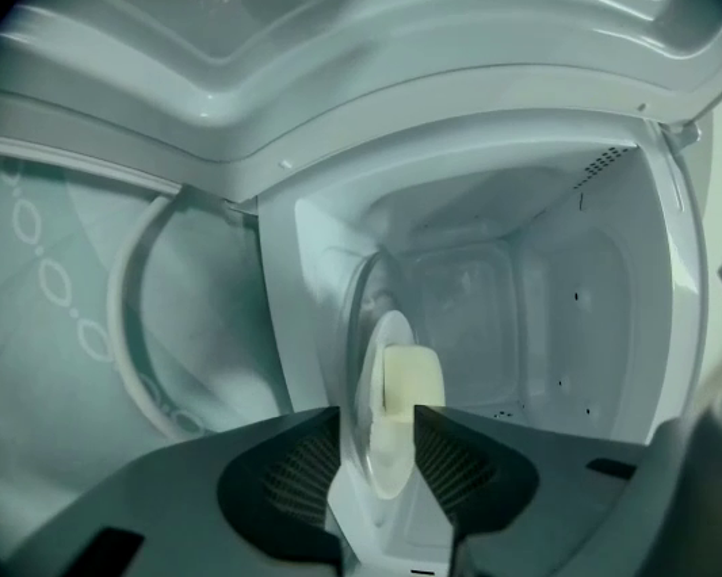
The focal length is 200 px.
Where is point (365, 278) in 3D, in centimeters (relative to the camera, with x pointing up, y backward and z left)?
(0.8, -16.3, -0.3)

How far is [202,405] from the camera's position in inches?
3.23

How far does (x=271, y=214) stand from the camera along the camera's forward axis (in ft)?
0.365

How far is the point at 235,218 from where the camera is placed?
4.70 inches

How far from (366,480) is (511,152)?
212 mm

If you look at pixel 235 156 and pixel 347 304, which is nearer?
pixel 235 156

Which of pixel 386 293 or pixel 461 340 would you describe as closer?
pixel 386 293

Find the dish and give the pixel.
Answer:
(370,421)

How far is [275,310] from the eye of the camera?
0.372ft

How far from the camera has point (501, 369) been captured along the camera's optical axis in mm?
276

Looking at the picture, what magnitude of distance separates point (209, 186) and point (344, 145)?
68mm

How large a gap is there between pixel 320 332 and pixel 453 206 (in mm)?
168

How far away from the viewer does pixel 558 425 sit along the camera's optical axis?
5.66 inches

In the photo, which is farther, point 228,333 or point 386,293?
point 386,293

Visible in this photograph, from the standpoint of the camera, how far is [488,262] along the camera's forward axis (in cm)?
28.5

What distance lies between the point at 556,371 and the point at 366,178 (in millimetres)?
291

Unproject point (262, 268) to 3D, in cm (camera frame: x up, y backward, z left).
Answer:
(1.4, -13.7, 6.8)

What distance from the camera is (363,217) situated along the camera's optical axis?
154mm
